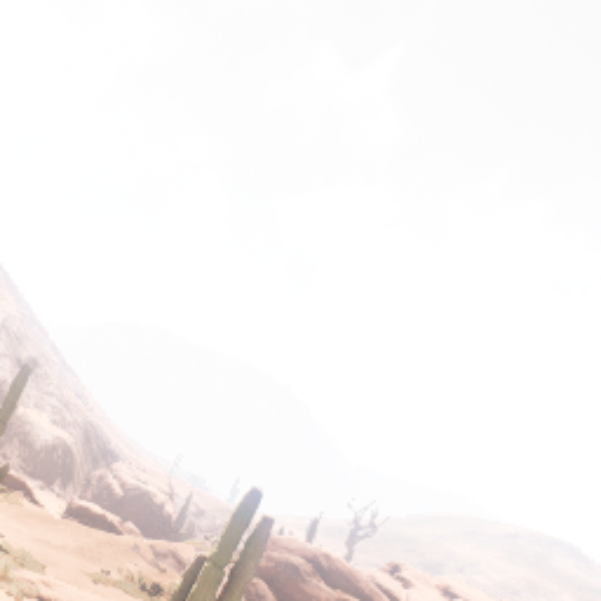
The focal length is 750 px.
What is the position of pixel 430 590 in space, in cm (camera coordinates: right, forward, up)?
(379, 2586, -922)

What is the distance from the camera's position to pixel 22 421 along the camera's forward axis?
1745 inches

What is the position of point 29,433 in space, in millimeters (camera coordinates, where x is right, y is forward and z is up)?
(-17005, 44511, -8211)

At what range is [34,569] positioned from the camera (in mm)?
16891

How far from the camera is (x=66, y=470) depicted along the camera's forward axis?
46.6 meters

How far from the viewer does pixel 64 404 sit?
172 ft

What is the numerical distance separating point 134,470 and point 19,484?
2212 cm

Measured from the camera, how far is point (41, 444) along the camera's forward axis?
45.0 metres

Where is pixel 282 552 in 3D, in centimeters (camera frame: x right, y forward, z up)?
(-82, 2397, -775)

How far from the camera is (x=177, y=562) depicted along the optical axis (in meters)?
25.0

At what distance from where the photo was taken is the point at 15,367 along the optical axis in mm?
48520

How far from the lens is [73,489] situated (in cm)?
4727

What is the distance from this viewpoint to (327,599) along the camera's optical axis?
21.9m
